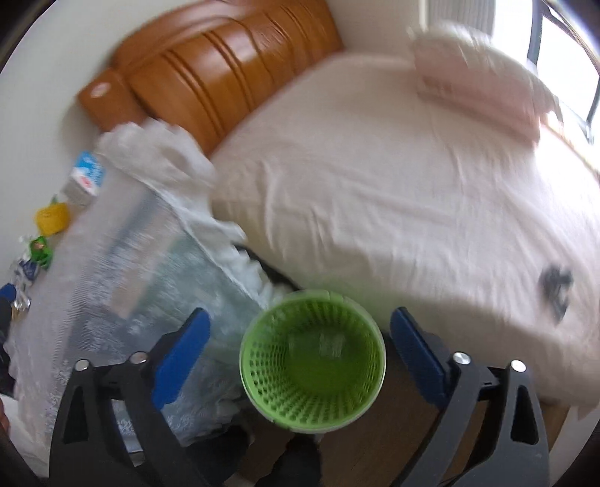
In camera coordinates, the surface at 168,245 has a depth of 26.8 centimeters.
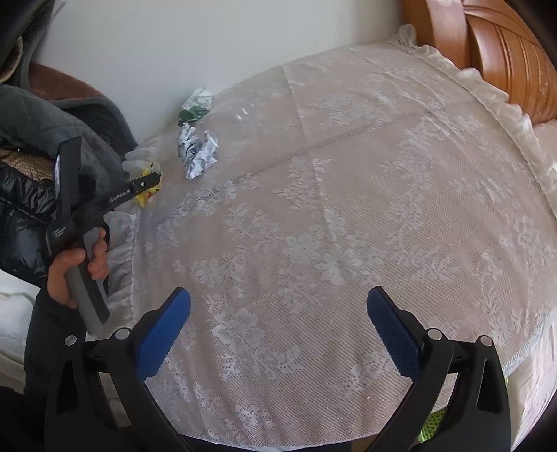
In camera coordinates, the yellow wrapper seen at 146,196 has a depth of 26.5 centimeters.
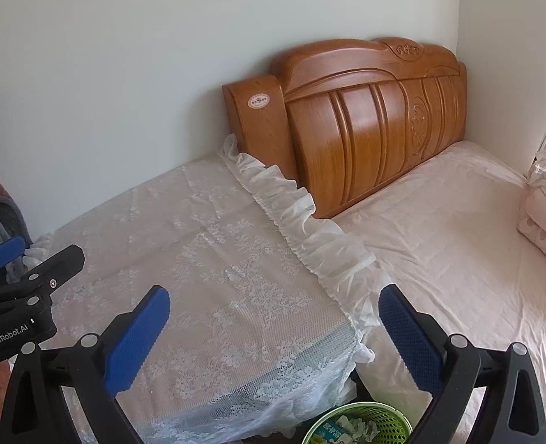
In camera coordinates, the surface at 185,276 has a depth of 41.2 centimeters.
